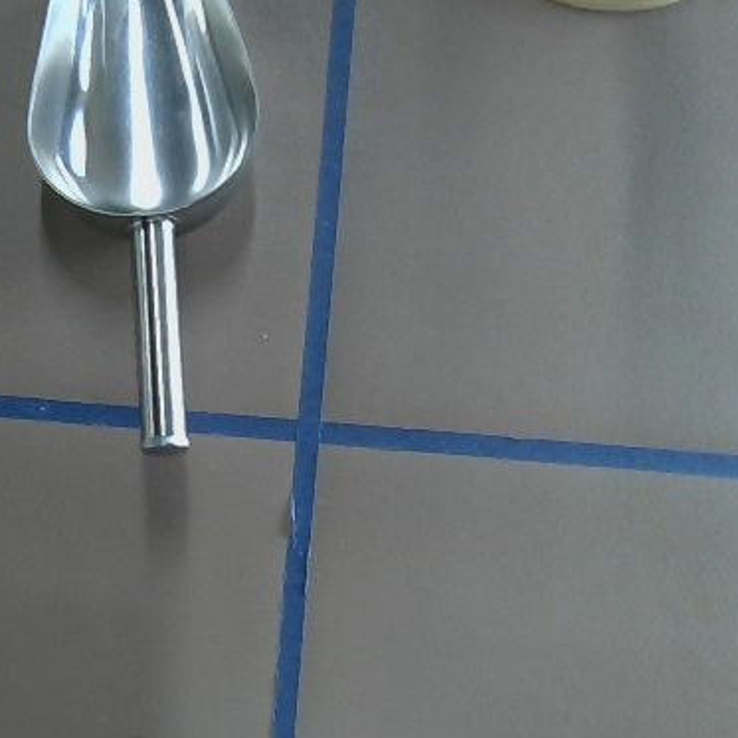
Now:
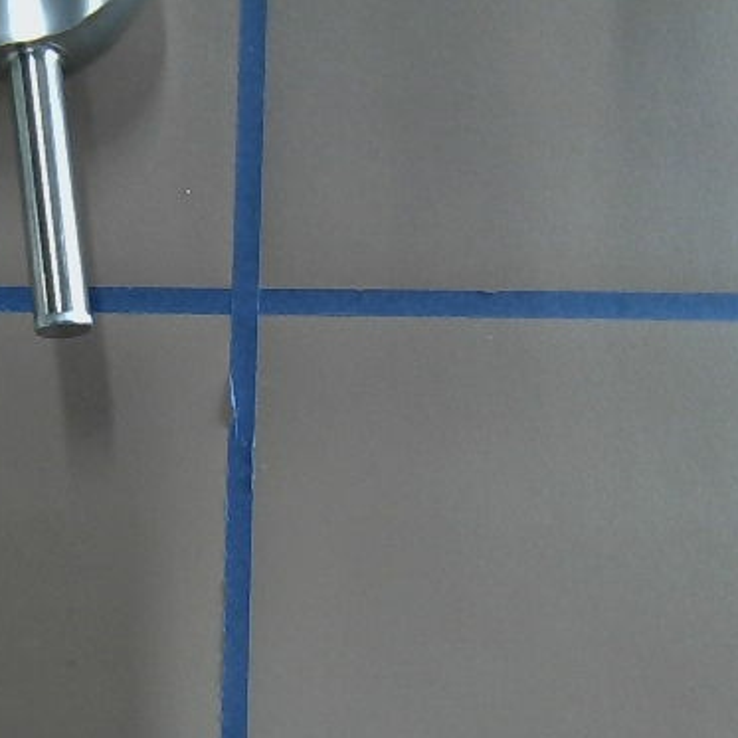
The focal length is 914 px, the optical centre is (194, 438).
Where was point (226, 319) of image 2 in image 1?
[291, 445]
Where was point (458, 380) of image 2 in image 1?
[487, 512]
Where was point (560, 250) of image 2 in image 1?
[578, 407]
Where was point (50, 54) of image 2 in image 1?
[167, 223]
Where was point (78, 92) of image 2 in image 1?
[181, 250]
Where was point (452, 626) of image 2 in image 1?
[474, 727]
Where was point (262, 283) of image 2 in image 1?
[323, 417]
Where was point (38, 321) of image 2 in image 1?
[145, 442]
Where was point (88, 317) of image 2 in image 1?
[186, 441]
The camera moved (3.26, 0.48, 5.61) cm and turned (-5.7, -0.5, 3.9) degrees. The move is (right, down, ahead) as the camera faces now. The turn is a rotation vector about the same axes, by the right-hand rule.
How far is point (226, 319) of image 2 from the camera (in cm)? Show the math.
In image 1: (291, 445)
Lens distortion: small
Without the rotation = (291, 445) rotated by (5.7, 0.5, -3.9) degrees = (297, 347)
Shift in x = 297 - 226 = 71 px
Pixels from centre = 297 - 194 = 103 px
Depth = (focal length × move right - pixels from centre × move ahead) / shift = (914 × 3.26 - 103 × 5.61) / 71 = (2979.64 - 577.83) / 71 = 2401.81 / 71 = 33.8 cm
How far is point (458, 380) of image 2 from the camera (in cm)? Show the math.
In image 1: (487, 512)
Lens distortion: small
Without the rotation = (487, 512) rotated by (5.7, 0.5, -3.9) degrees = (496, 401)
Shift in x = 496 - 458 = 38 px
Pixels from centre = 496 - 194 = 302 px
Depth = (focal length × move right - pixels from centre × move ahead) / shift = (914 × 3.26 - 302 × 5.61) / 38 = (2979.64 - 1694.22) / 38 = 1285.42 / 38 = 33.8 cm
